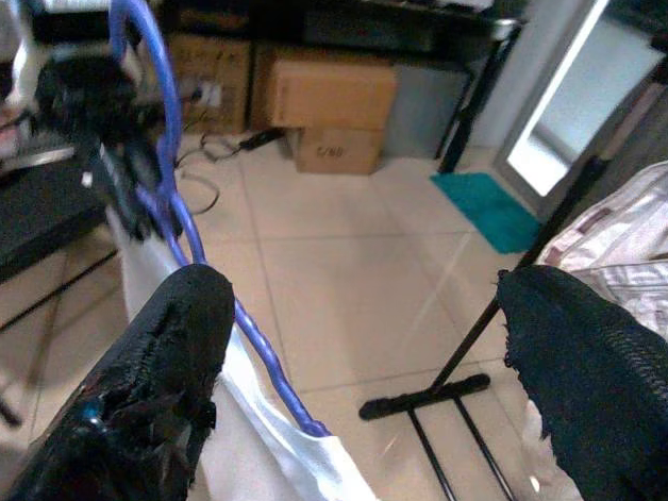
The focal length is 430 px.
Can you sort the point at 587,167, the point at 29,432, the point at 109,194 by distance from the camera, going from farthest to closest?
the point at 29,432 → the point at 587,167 → the point at 109,194

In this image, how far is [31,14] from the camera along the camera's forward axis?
0.767 ft

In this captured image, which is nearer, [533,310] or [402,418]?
[533,310]

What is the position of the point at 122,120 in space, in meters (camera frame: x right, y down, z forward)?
(-0.129, -0.079, 0.260)

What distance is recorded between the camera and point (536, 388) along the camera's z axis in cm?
8.6

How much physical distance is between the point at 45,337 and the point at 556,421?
1236mm

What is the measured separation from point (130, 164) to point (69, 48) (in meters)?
0.076

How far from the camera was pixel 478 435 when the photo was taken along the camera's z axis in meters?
1.068

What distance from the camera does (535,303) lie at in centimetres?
8.8

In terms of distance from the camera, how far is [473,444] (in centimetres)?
106.4

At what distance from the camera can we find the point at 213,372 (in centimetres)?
8.6

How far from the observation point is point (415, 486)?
955 millimetres

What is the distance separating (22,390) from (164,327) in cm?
113.2

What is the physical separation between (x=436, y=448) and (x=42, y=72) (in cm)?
106.1

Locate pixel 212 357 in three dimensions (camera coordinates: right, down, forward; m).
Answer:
(-0.024, 0.021, 0.085)

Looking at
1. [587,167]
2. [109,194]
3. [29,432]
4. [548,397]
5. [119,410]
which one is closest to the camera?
[119,410]

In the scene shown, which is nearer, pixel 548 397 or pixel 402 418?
pixel 548 397

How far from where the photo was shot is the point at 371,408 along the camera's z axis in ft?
3.452

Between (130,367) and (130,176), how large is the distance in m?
0.219

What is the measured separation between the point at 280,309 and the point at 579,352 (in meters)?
1.199

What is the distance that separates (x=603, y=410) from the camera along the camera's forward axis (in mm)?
68

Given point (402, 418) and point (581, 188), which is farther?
point (402, 418)

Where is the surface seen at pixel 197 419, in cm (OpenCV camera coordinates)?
(-2.5, 3.0, 7.7)
